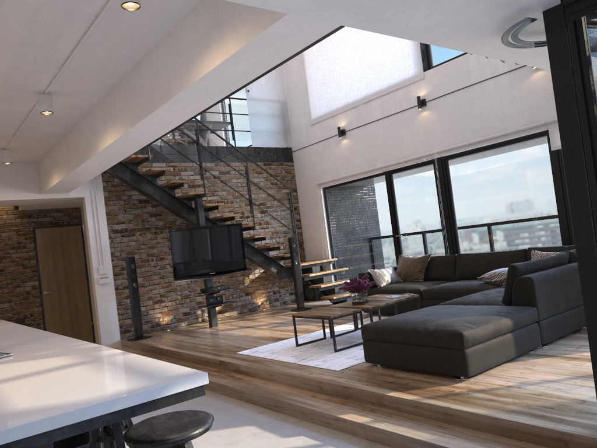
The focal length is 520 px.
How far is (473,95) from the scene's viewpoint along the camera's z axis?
6848mm

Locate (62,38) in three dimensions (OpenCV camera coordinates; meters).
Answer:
(-1.61, -1.32, 3.52)

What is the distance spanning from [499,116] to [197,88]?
4468mm

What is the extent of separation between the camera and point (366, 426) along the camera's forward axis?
10.6 ft

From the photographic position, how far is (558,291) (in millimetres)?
4340

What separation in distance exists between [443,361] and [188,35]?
111 inches

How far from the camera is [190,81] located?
3.46 meters

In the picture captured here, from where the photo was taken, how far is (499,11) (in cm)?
246

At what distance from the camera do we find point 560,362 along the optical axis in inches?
145

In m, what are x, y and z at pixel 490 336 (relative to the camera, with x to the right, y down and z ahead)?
(1.36, 0.74, 3.67)

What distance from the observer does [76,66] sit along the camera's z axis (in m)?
4.03

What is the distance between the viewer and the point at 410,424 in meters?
3.14

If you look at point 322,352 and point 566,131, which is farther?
point 322,352

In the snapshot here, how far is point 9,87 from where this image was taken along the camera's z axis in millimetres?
4298

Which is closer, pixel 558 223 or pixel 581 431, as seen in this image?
pixel 581 431

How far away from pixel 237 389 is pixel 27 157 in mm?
4541

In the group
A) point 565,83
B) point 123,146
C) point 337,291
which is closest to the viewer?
point 565,83

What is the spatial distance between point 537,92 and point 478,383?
4159 millimetres

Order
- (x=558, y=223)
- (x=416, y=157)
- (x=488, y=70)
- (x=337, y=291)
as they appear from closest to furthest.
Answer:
(x=558, y=223), (x=488, y=70), (x=416, y=157), (x=337, y=291)

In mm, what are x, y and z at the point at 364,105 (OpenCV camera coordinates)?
(1067, -2060, 8413)

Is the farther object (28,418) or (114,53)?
(114,53)

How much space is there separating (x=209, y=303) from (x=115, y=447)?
5210 mm

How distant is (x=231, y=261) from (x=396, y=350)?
4328 millimetres
